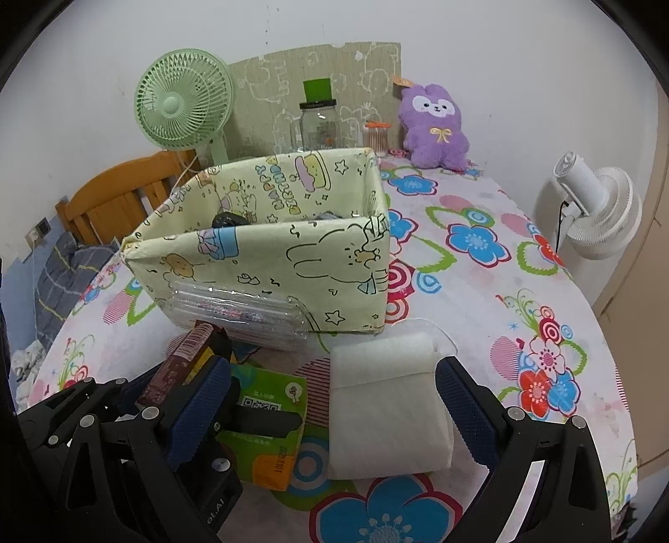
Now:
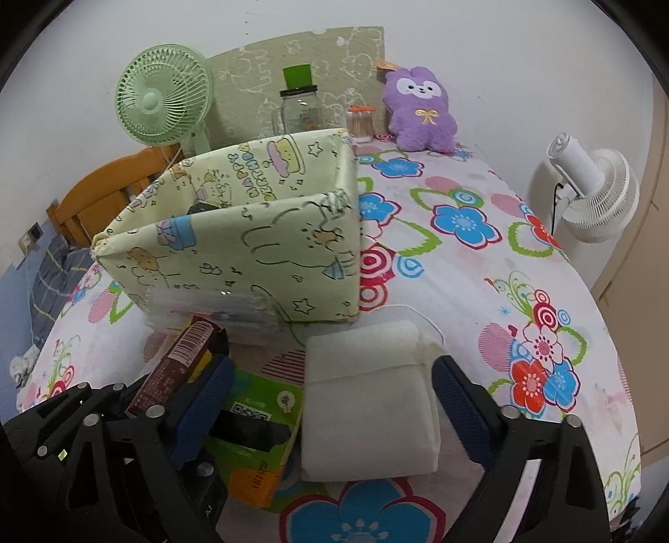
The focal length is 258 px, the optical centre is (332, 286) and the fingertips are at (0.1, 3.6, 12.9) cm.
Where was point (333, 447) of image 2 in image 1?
[356, 446]
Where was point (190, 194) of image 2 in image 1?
[215, 202]
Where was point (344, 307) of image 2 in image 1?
[372, 319]
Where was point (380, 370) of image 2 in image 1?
[400, 377]
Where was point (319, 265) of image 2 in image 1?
[355, 281]
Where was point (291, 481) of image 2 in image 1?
[321, 480]
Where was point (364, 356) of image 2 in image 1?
[386, 365]
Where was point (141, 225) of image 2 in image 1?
[176, 231]
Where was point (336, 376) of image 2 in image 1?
[360, 382]
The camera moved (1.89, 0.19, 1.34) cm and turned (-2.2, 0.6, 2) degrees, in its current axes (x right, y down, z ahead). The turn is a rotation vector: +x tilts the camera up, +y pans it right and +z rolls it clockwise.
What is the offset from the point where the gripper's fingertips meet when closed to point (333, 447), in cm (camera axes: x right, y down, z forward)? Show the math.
Match in image 1: (356, 446)
Lens distortion: too large to triangulate
Estimated depth ≈ 10.9 cm
Right of the camera ≈ 0.0 cm
Down from the camera ≈ 7.9 cm
From the fingertips = (right, down, depth) - fingertips = (0.0, 7.9, 10.9) - (0.1, 3.6, 12.9) = (-0.1, 4.3, -2.0) cm
Would closing now pinch that exact spot? no
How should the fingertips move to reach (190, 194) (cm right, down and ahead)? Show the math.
Match in image 1: (215, 202)
Lens distortion: too large to triangulate
Estimated depth ≈ 25.1 cm
Right of the camera ≈ -16.4 cm
Down from the camera ≈ -10.5 cm
From the fingertips = (right, down, depth) - fingertips = (-16.4, -10.5, 25.1) - (0.1, 3.6, 12.9) = (-16.5, -14.1, 12.2) cm
Would closing now pinch that exact spot? no
